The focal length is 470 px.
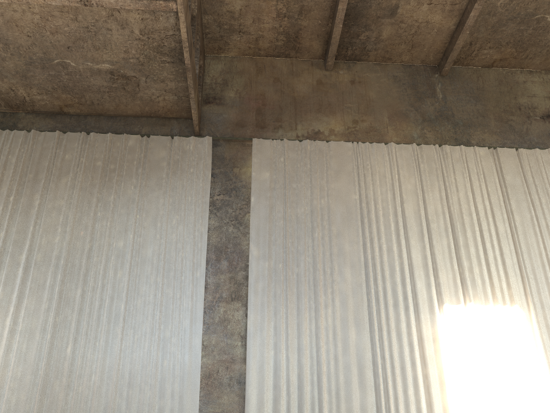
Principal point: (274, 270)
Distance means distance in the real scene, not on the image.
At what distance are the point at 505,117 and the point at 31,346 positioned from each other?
12.7m

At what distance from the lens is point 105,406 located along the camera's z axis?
350 inches

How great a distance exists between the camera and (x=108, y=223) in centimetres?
1035

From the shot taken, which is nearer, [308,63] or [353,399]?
[353,399]

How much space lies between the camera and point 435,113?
12481 millimetres

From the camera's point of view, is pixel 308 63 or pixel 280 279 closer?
pixel 280 279

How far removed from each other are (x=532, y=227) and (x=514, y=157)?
2.00m

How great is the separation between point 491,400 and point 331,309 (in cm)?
363

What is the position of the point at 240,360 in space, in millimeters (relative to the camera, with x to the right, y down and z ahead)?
(-700, 1809, 9539)

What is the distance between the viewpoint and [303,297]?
32.6 ft

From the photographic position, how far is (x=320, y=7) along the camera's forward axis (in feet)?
37.8

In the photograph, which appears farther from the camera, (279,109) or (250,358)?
(279,109)

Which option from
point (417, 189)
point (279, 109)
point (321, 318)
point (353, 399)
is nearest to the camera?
point (353, 399)

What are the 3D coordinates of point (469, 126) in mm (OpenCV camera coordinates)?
(5106, -3780, 12379)

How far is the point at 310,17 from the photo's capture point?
11753mm

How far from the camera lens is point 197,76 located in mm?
11060

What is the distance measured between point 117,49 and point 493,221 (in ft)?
30.2

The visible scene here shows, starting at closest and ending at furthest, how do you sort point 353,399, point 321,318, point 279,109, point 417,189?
point 353,399 < point 321,318 < point 417,189 < point 279,109

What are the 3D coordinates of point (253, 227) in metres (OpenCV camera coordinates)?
(-0.48, -0.97, 10.58)

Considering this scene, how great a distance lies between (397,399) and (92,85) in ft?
31.4

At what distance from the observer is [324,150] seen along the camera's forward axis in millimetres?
11543

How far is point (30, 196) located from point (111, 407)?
5.16 m

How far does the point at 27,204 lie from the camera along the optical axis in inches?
411
